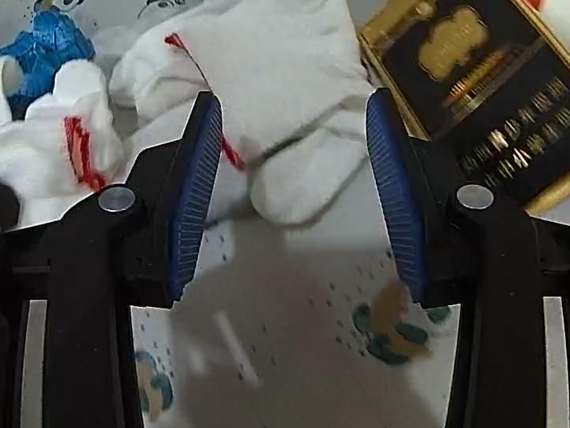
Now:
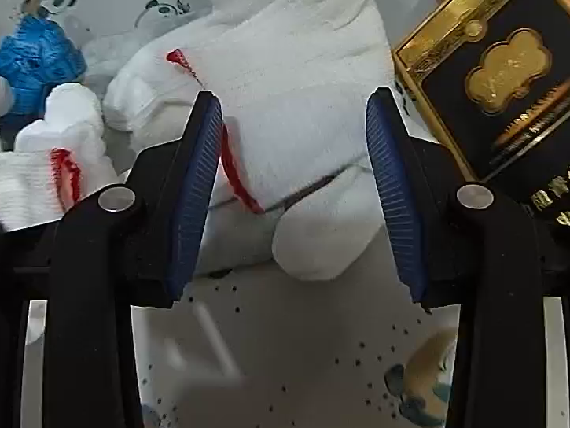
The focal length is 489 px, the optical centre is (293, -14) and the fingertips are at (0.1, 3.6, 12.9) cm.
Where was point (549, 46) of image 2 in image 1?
[486, 20]
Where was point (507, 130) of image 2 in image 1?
[452, 93]
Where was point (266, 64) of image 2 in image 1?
[247, 43]
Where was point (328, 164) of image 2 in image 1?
[300, 123]
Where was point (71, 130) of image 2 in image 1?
[81, 101]
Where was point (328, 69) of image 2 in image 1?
[300, 46]
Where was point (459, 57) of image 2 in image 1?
[412, 34]
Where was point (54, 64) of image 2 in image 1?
[67, 49]
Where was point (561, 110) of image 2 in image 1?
[497, 73]
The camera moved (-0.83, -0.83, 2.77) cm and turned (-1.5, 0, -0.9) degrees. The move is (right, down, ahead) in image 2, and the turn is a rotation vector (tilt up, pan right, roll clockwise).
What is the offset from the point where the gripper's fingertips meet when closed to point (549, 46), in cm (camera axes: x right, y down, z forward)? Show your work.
Same point in image 1: (486, 20)
Lens distortion: too large to triangulate
Depth by eye ≈ 11.7 cm
Right of the camera ≈ 6.8 cm
Down from the camera ≈ 1.6 cm
From the fingertips = (right, down, depth) − fingertips = (6.8, 1.6, 11.7) − (0.1, 3.6, 12.9) = (6.7, -2.0, -1.2) cm
Would closing now pinch that exact spot? no
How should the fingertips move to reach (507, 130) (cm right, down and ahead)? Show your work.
Same point in image 1: (452, 93)
Lens distortion: too large to triangulate
Depth by eye ≈ 11.9 cm
Right of the camera ≈ 5.8 cm
Down from the camera ≈ 3.9 cm
From the fingertips = (right, down, depth) − fingertips = (5.8, 3.9, 11.9) − (0.1, 3.6, 12.9) = (5.7, 0.3, -1.0) cm
Would closing now pinch that exact spot? no
